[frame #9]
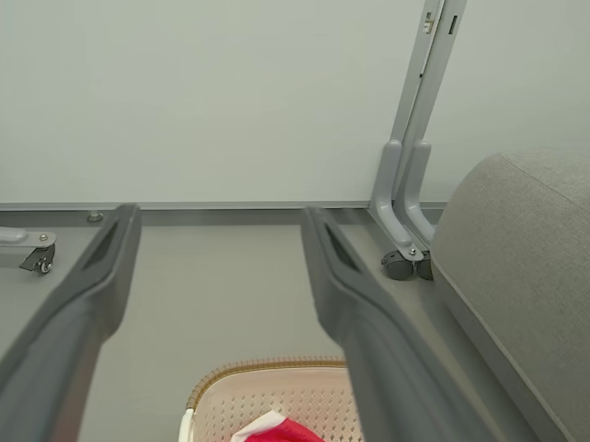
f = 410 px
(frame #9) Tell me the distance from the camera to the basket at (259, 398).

approx. 51.5 centimetres

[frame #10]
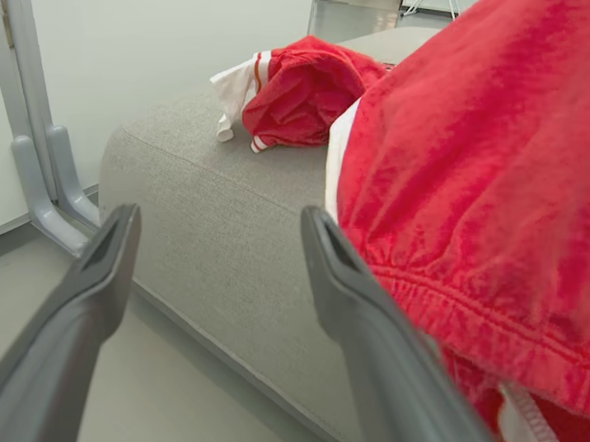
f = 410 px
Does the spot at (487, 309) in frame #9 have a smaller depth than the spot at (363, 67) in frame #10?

no

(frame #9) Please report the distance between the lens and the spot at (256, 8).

approx. 71.2 centimetres

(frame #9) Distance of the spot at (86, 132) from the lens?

approx. 74.6 centimetres

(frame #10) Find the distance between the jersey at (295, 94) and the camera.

approx. 39.2 centimetres

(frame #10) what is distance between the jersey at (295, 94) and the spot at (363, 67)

approx. 6.5 centimetres

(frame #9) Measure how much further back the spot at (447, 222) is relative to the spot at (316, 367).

approx. 24.2 centimetres

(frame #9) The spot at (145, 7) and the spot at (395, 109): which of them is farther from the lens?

the spot at (395, 109)

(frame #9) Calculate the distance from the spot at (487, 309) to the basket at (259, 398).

approx. 36.4 centimetres

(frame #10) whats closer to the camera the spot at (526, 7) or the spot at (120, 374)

the spot at (526, 7)

